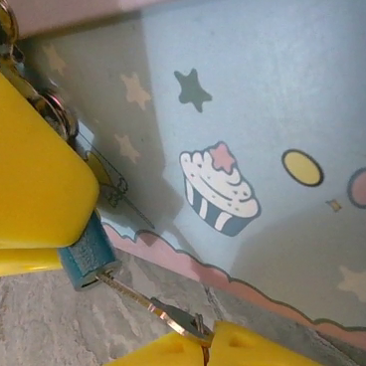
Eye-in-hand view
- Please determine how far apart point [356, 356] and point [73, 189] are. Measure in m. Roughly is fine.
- roughly 0.09 meters
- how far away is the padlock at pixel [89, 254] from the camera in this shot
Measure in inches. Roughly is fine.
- roughly 3 inches
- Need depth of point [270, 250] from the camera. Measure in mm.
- roughly 72 millimeters
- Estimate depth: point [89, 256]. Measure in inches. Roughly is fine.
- roughly 3 inches
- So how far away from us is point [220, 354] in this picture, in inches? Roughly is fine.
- roughly 3 inches
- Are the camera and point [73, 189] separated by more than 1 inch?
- yes
